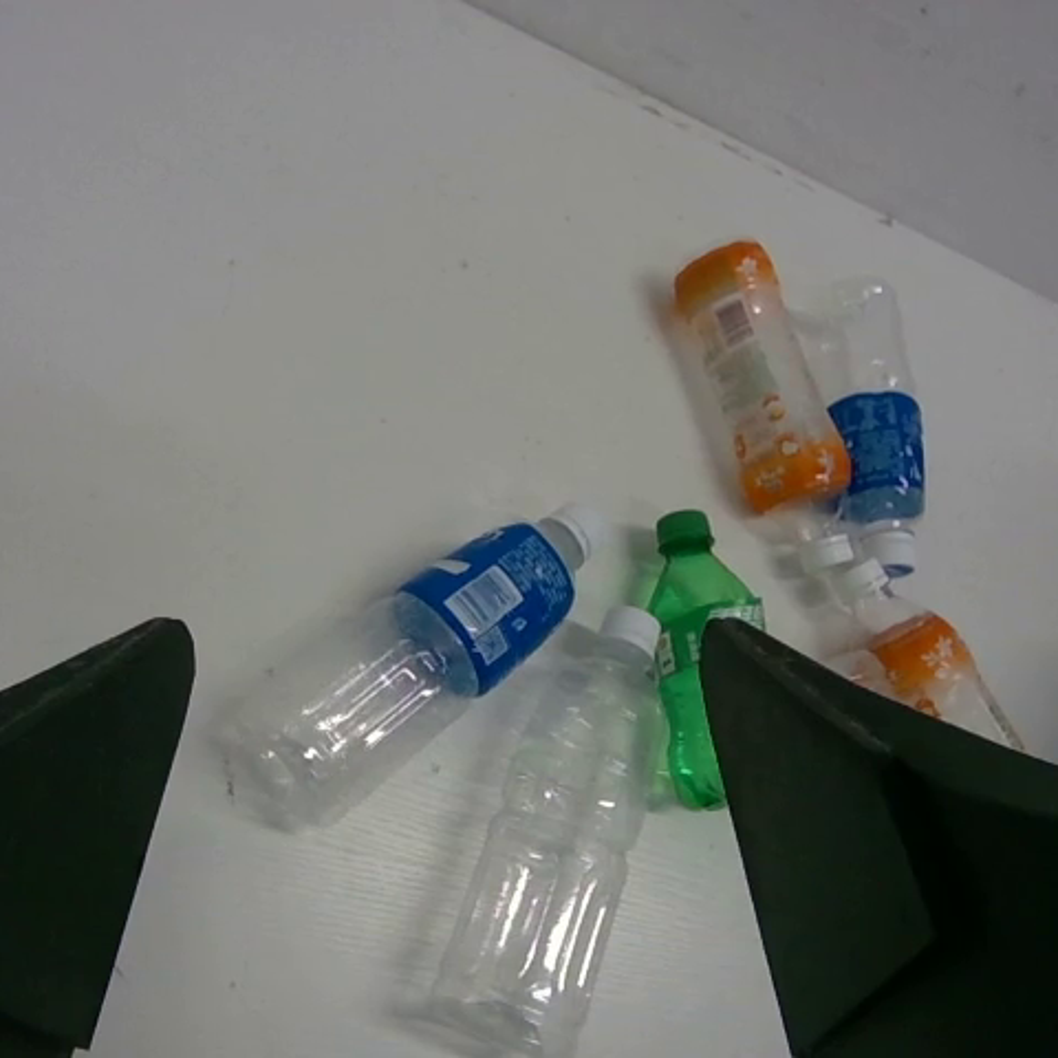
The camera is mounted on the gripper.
the blue-labelled bottle seen at 366,693 long side: 207 millimetres.
the blue-labelled bottle seen at 366,693 breadth: 67 millimetres.
direct distance the orange bottle seen at 792,457–the green bottle seen at 695,594: 120 millimetres.
